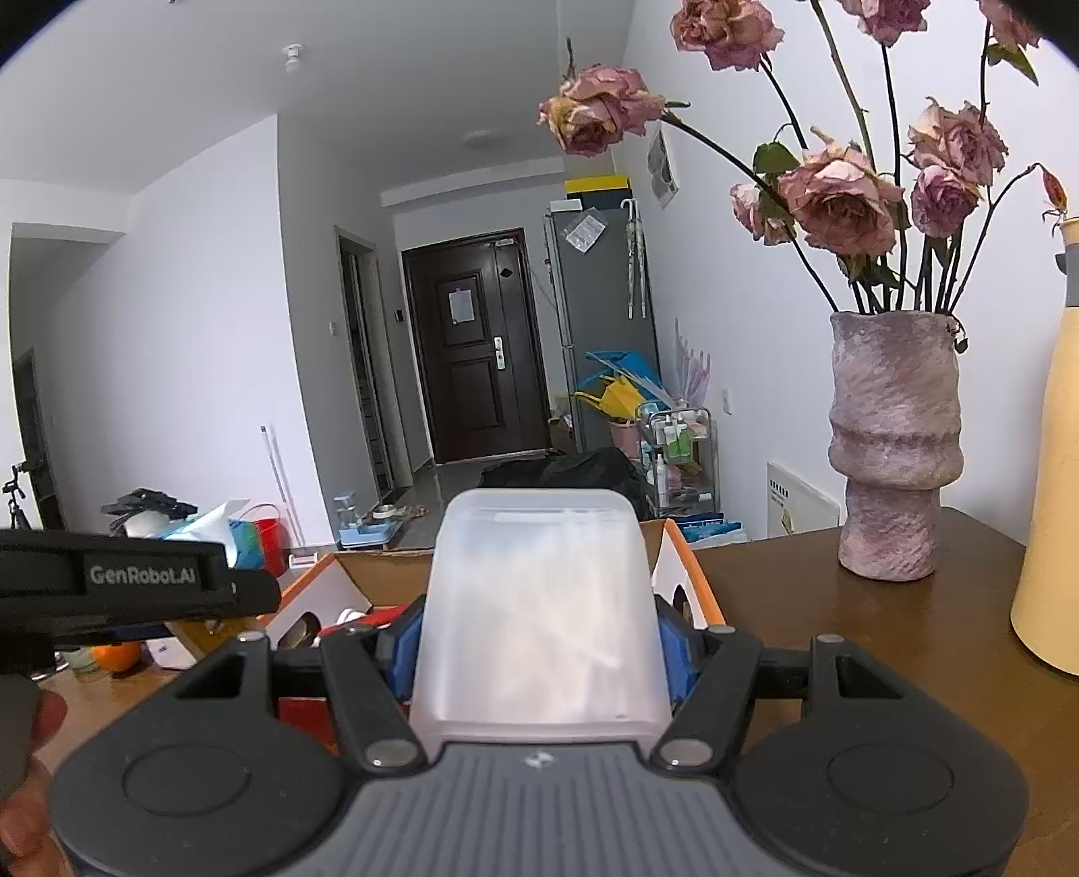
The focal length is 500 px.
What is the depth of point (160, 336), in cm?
233.6
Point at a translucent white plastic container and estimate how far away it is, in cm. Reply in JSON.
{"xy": [541, 631], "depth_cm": 11.0}
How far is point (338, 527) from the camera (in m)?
2.780
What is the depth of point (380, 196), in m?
3.899
